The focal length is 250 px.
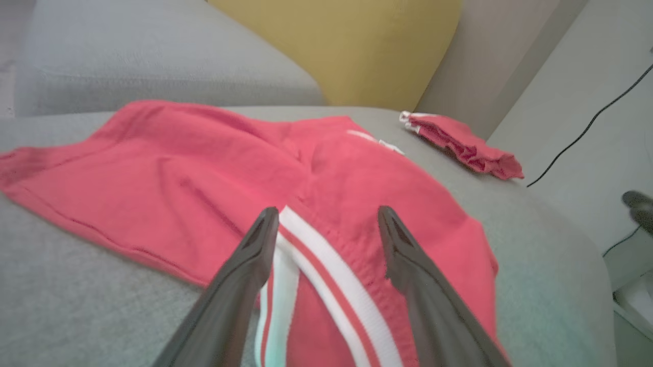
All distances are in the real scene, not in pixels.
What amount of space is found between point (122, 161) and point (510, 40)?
33.85 inches

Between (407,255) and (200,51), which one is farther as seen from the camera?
(200,51)

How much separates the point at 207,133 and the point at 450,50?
81.0 cm

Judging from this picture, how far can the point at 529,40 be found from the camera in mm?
597

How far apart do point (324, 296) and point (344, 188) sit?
0.047 meters

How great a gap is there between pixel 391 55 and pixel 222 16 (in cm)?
64.3

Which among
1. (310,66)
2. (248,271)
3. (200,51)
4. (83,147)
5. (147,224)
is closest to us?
(248,271)

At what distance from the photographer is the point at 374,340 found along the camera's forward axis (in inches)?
3.37

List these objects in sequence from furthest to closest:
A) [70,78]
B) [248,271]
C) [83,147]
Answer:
[70,78]
[83,147]
[248,271]

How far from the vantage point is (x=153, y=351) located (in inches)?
3.90

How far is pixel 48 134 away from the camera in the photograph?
0.590 feet

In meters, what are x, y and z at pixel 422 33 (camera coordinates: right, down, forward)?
(0.233, -0.393, 0.597)

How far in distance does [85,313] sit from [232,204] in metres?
0.083

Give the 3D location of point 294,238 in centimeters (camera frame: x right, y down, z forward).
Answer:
(-1.4, 1.9, 10.7)

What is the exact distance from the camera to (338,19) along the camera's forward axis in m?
0.621

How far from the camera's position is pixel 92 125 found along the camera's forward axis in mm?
206

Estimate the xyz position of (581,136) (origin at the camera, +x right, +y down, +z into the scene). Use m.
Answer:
(0.802, -0.184, 0.747)

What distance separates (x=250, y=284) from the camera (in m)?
0.072

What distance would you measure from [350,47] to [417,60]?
0.183 m

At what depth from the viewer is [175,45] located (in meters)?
0.466

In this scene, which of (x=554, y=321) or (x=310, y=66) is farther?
(x=310, y=66)

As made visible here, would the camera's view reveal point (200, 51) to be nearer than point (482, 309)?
No

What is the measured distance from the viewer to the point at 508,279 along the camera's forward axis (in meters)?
0.214
